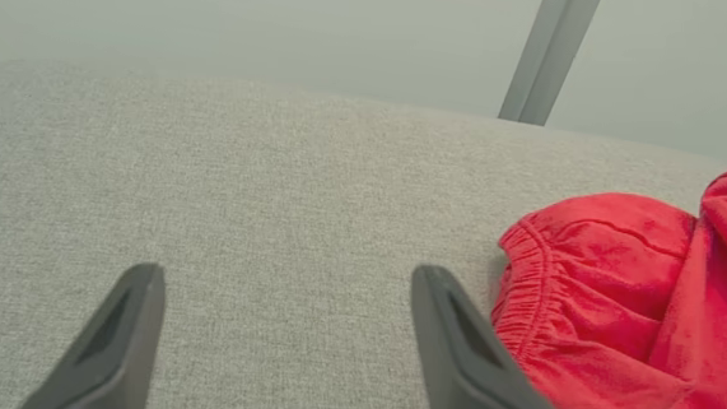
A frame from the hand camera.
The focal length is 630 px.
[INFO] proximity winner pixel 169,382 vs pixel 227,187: pixel 169,382
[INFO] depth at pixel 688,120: 0.94 m
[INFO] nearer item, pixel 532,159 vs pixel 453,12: pixel 532,159
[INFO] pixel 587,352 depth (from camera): 0.22 m
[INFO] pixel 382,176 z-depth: 0.39 m
